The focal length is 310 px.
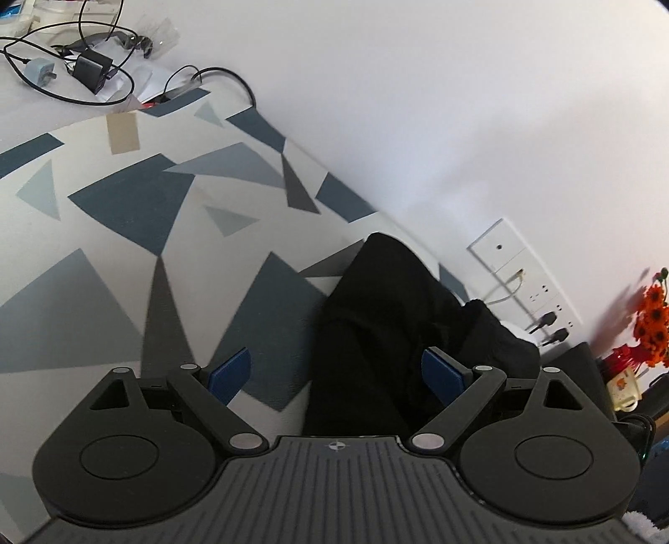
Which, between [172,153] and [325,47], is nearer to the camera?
[172,153]

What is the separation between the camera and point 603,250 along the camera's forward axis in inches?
20.21

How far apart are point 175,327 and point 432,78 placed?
494mm

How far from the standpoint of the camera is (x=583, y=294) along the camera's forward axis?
58.5cm

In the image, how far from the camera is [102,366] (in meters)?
0.147

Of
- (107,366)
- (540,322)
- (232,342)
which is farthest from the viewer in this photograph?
(540,322)

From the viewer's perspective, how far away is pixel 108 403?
0.071m

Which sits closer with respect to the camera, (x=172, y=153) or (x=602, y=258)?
(x=172, y=153)

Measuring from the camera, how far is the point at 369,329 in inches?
11.23

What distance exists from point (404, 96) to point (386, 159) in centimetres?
11.8

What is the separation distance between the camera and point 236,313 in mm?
238

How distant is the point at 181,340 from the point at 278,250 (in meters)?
0.151

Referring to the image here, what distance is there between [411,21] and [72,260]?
0.522m

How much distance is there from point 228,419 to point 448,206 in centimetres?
55.2

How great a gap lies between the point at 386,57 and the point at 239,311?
440 millimetres

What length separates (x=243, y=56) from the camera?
41.5cm

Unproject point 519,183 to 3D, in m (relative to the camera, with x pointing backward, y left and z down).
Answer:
(-0.486, -0.336, -0.178)

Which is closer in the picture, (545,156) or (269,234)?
(269,234)

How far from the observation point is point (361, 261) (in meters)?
0.346

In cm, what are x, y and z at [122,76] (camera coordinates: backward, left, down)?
(-30.0, 31.3, -29.6)

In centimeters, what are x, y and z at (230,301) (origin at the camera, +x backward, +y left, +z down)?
(-24.2, 8.6, 1.7)

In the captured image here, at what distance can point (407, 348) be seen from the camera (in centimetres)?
30.6

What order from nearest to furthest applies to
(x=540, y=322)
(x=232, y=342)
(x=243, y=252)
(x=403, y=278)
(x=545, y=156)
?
(x=232, y=342) → (x=243, y=252) → (x=403, y=278) → (x=545, y=156) → (x=540, y=322)
